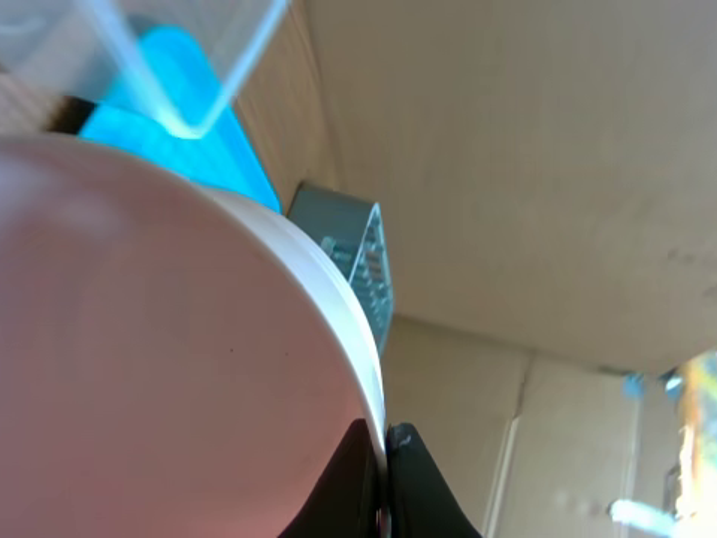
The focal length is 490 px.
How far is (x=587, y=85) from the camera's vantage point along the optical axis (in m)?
0.497

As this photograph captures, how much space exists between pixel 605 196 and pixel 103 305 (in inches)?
26.13

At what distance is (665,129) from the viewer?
0.515 metres

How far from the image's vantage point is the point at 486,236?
83.8cm

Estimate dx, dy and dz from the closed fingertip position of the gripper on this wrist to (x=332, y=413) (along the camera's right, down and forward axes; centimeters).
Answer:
(-1.1, 0.4, 3.3)

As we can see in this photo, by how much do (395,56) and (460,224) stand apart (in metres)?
0.354

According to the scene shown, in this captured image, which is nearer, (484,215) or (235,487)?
(235,487)

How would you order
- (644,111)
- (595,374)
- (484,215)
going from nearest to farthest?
1. (644,111)
2. (484,215)
3. (595,374)

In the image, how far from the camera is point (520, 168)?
0.647 metres

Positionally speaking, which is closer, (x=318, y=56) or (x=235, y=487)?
(x=235, y=487)

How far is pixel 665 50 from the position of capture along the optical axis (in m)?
0.436

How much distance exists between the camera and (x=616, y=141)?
552mm

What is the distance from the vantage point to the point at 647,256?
742 millimetres

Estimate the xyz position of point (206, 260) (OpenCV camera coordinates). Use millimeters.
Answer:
(-37, -2, 122)

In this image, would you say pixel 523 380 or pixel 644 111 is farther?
pixel 523 380

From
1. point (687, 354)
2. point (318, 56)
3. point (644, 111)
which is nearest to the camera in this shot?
point (644, 111)

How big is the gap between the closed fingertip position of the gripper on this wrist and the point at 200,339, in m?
0.060

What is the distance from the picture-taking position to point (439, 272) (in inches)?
40.60

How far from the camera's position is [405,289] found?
1173mm

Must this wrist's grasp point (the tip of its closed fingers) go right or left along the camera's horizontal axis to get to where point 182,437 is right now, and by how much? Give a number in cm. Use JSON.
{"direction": "left", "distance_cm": 5.3}

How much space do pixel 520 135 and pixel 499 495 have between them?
965 mm

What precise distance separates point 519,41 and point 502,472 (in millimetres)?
1071

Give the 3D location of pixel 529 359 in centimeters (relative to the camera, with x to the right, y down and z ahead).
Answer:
(46.9, 24.7, 130.5)

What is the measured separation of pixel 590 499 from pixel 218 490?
1.320m

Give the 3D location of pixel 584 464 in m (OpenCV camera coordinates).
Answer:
(0.580, 0.500, 1.208)

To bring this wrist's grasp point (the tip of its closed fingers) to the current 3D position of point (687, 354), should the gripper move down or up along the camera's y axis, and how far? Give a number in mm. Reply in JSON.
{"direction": "down", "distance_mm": 156}

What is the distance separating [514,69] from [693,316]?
657mm
